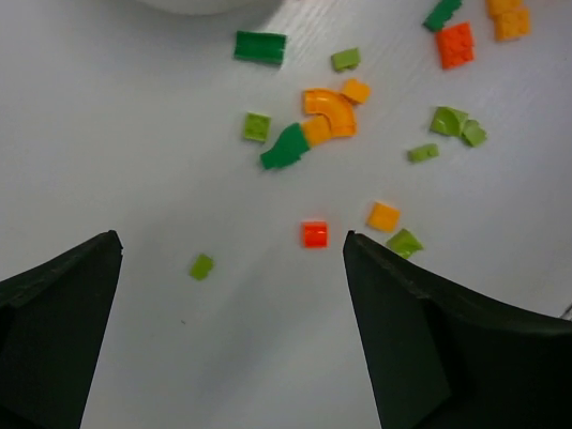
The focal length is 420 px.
Prompt: Looking through the wrist camera, on which side of the gripper would you find the curved orange brick at 325,102: right or left?
Response: Right.

Prompt: In a list sorted by increasing x-coordinate, would an object exactly at the image centre come before or after the small orange brick at 385,217?
Response: Before.

